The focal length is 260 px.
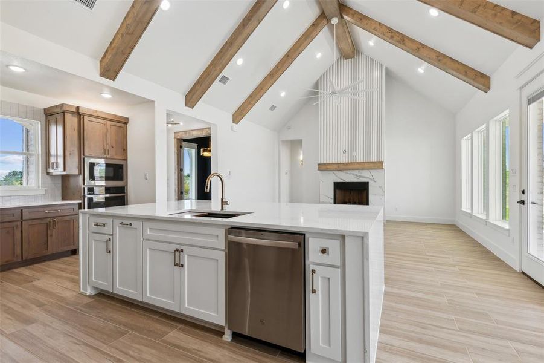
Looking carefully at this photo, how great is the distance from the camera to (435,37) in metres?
4.02

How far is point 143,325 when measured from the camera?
2133 millimetres

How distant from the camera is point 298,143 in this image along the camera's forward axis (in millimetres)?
9195

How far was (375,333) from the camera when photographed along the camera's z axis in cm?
175

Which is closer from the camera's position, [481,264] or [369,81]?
[481,264]

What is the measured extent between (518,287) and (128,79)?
18.7 ft

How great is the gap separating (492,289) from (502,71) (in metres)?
2.97

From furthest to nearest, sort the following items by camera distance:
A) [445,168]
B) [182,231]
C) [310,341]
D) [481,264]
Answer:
[445,168], [481,264], [182,231], [310,341]

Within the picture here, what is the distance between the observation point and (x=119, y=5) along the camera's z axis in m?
3.07

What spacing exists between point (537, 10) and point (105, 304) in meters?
5.16

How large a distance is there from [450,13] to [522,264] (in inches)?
125

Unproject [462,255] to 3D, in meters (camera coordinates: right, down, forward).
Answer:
(2.94, 1.14, 4.02)

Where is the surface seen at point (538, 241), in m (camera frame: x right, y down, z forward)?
(3.06, 0.69, 2.99)

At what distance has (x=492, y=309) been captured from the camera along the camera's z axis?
7.72ft

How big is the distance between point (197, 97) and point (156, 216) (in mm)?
3378

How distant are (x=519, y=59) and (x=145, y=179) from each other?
566 cm

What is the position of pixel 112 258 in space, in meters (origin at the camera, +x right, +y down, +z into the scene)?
(-1.52, 0.74, 2.49)

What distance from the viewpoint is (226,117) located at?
618cm

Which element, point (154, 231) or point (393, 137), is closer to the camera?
point (154, 231)

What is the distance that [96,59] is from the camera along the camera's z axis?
3.59m

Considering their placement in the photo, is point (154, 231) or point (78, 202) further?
point (78, 202)

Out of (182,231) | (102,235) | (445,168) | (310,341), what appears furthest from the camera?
(445,168)

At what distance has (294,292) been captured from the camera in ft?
5.41
